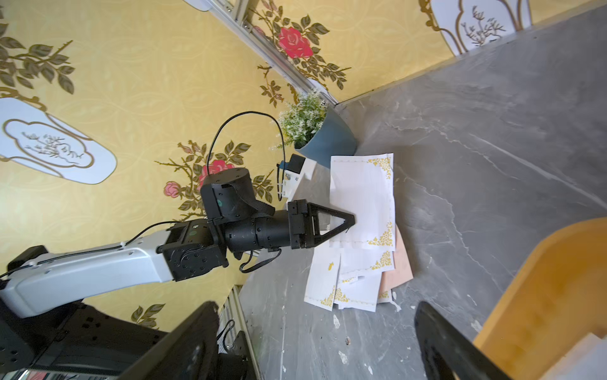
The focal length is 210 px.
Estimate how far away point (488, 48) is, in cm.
38.3
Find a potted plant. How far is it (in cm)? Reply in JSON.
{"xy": [321, 136], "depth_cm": 48.0}
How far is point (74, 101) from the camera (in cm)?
54.0
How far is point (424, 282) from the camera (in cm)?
28.3
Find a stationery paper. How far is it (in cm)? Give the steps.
Location: (361, 193)
Endpoints: (330, 202), (394, 202)
Size in pixels = 394 - 330 = 64 px
Actual size ~ 9.3 cm
Distance = focal length * actual size / size in pixels = 210 * 9.3 / 64 = 30.5 cm
